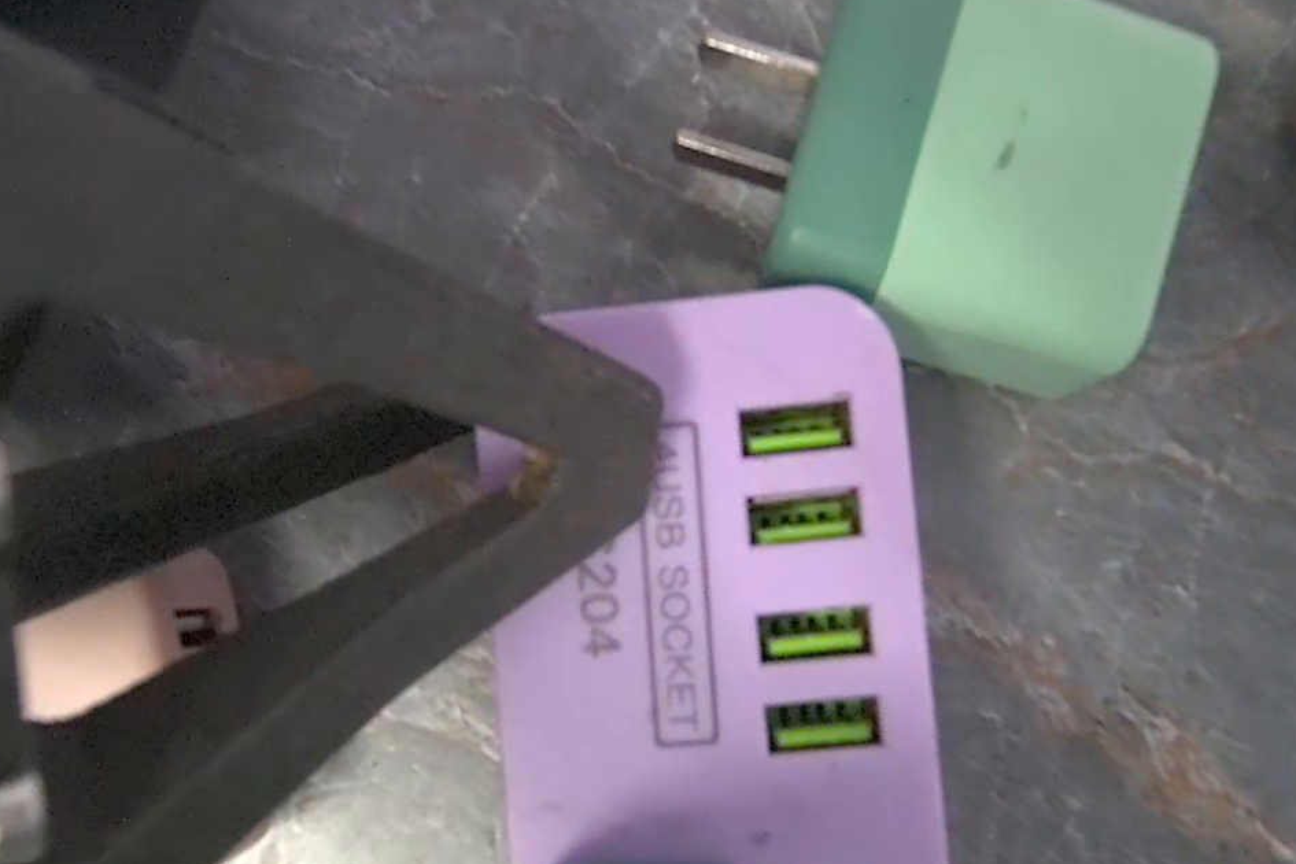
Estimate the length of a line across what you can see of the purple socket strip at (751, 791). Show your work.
True size ≈ 4.8 cm
Endpoints: (508, 815), (939, 773)
Apparent size = √((939 - 508)² + (815 - 773)²) = 433 px
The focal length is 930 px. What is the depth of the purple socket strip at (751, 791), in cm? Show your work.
Distance from the camera = focal length · true size / apparent size = 930 · 4.8 / 433 = 10.3 cm
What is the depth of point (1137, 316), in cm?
10.9
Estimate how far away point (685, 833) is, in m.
0.103
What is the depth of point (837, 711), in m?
0.105
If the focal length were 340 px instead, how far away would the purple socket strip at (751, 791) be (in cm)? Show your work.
Distance from the camera = focal length · true size / apparent size = 340 · 4.8 / 433 = 3.8 cm
